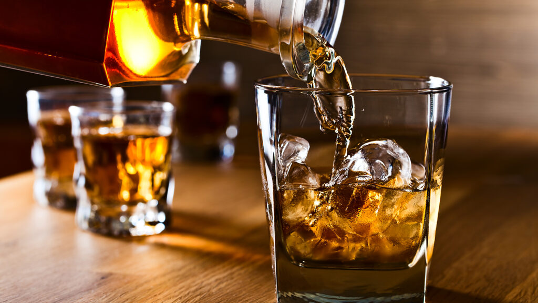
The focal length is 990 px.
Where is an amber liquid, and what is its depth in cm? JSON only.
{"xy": [352, 225], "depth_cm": 43.1}
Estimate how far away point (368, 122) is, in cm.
43.6
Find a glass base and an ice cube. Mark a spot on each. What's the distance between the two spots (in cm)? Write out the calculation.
Glass base: pixel (350, 284), depth ≈ 43.2 cm
Ice cube: pixel (376, 165), depth ≈ 43.3 cm
Difference in the image plane ≈ 5.3 cm
Depth difference = 43.3 − 43.2 = 0.1 cm
Total distance = √(difference in the image plane² + depth difference²) = √(5.3² + 0.1²) = 5.3 cm
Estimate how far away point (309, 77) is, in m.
0.465
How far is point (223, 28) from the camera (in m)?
0.472
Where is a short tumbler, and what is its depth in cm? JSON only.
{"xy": [123, 167], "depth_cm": 59.2}
